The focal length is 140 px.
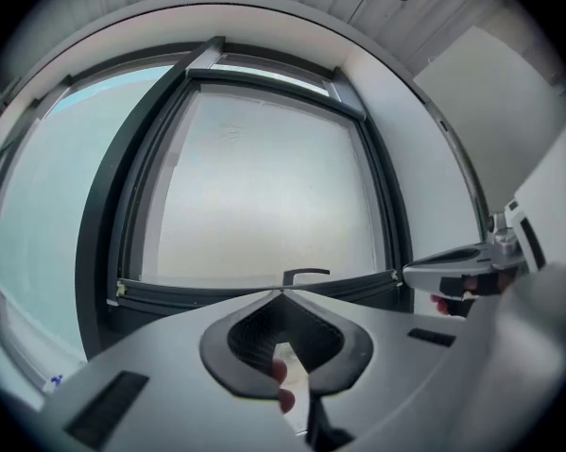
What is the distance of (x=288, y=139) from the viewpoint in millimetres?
490

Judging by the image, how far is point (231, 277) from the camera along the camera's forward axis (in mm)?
330

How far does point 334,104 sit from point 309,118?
0.14 m

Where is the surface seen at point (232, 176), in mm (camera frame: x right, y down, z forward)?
(-145, -143, 388)

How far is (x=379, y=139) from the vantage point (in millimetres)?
541

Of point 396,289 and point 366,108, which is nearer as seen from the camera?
point 396,289

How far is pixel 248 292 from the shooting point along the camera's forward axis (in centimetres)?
29.0

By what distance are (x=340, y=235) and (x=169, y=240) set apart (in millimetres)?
504

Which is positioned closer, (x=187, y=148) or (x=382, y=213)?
(x=187, y=148)

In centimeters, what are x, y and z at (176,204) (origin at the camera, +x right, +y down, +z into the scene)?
(-28.2, -5.7, 32.2)

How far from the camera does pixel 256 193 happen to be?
15.73 inches

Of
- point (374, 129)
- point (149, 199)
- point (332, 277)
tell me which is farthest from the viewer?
point (374, 129)

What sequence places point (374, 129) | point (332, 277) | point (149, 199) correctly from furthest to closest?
point (374, 129)
point (332, 277)
point (149, 199)

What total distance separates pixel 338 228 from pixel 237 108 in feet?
1.96

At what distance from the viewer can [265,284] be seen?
349 mm

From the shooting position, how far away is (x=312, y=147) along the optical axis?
1.701ft

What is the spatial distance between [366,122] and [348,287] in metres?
0.79

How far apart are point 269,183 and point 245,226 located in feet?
0.50

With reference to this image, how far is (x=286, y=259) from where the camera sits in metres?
0.38

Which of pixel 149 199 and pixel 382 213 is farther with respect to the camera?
pixel 382 213

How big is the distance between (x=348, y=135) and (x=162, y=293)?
94.2 centimetres

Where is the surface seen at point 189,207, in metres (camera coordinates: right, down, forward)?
(-0.245, -0.049, 0.332)

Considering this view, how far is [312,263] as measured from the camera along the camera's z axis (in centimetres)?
40.4
